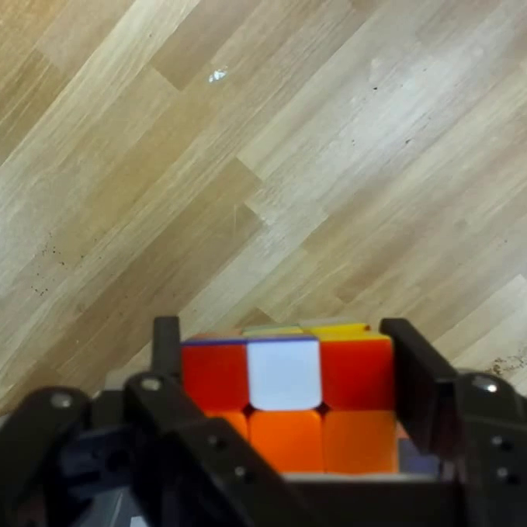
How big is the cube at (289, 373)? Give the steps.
Physical size ≈ 1.9 cm
Edges: (248, 375), (320, 372)
Size in the image = √((320 − 248)² + (375 − 372)²) = 72 px
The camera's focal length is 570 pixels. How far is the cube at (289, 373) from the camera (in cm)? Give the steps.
Distance from the camera = focal length × physical size ÷ size in the image = 570 × 1.9 ÷ 72 = 15.0 cm
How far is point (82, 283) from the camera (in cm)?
39.4
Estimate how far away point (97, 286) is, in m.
0.396
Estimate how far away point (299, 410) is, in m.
0.147
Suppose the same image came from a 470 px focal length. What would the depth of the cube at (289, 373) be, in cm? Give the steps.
Distance from the camera = focal length × physical size ÷ size in the image = 470 × 1.9 ÷ 72 = 12.4 cm
